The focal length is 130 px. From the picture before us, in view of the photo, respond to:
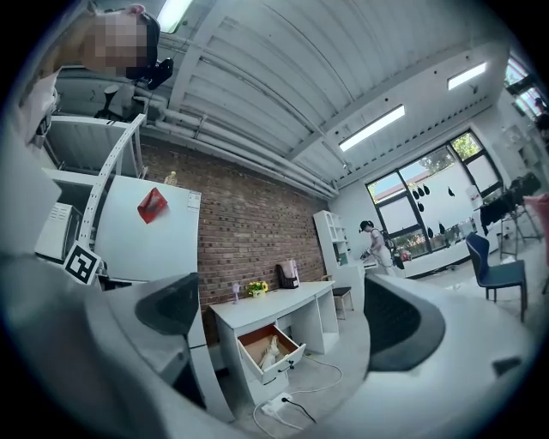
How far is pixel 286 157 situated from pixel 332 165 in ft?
4.264

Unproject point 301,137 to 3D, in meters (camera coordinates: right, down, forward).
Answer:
(0.454, -1.373, 2.139)

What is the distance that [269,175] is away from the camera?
2.455 meters

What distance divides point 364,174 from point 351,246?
6.586 feet

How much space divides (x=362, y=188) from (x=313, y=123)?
98.80 inches

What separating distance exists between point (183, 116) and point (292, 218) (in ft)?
7.302

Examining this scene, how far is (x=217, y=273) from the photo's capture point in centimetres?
118.8

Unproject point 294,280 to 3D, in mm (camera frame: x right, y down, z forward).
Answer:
(220, 819, 1456)

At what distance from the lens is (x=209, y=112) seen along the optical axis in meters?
1.451

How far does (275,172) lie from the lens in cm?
229.6

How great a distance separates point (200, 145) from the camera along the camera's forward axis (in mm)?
1536

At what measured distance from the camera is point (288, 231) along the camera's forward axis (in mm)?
2189

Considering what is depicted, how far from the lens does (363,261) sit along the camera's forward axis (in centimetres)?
241.1

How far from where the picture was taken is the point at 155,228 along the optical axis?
50.4 cm

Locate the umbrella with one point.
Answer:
(268,351)

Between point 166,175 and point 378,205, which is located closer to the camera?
point 166,175

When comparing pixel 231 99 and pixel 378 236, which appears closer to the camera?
pixel 231 99

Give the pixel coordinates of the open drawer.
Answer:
(283, 363)
